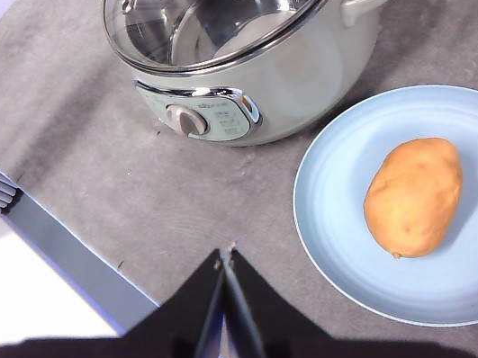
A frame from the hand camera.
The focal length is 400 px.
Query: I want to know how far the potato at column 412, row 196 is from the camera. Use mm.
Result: 288
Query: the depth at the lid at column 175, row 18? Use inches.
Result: 17.2
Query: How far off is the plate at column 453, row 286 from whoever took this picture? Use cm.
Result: 30.4
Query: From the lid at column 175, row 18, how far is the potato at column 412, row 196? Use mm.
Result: 303
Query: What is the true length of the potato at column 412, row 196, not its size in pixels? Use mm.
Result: 92
